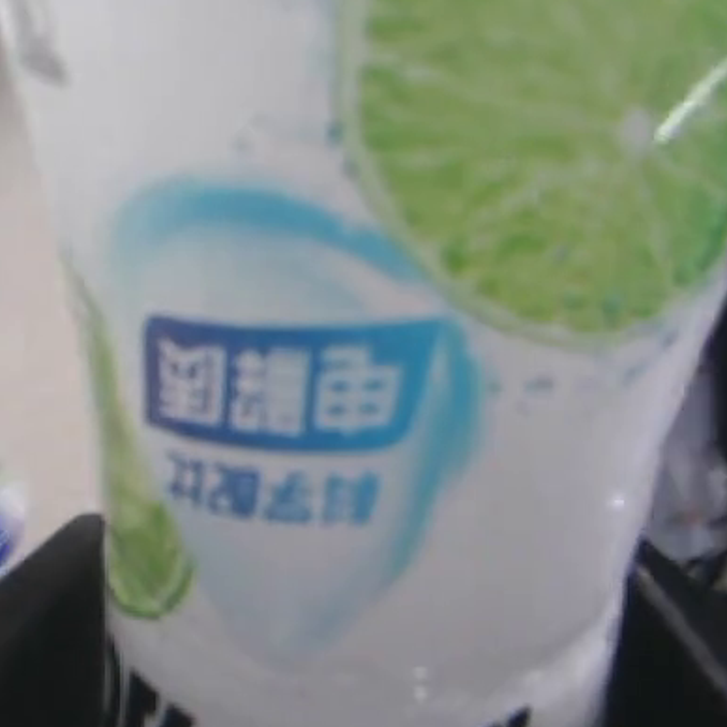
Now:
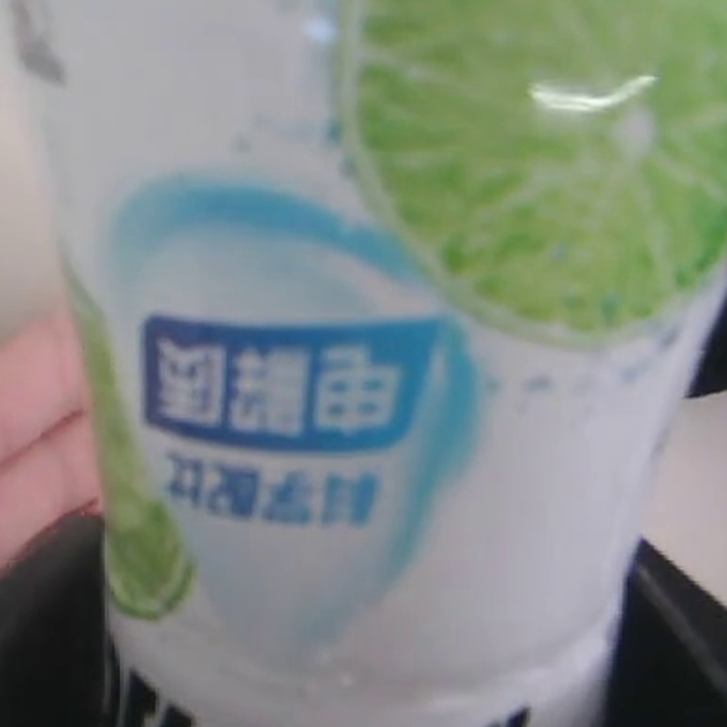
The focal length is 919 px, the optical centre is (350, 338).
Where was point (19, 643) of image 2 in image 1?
on the gripper
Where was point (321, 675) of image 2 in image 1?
moved
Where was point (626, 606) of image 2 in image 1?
on the gripper
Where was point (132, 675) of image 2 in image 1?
on the gripper
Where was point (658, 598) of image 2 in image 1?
on the gripper
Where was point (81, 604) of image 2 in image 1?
on the gripper
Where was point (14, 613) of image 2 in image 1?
on the gripper
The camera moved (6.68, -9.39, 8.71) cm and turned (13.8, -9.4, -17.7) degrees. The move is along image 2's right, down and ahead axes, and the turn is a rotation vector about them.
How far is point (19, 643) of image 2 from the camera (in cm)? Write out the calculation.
Match in image 1: it moves with the camera, so can't triangulate
Depth ≈ 8.4 cm
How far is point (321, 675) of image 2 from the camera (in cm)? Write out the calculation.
Match in image 1: it moved, so can't triangulate
Depth ≈ 7.7 cm
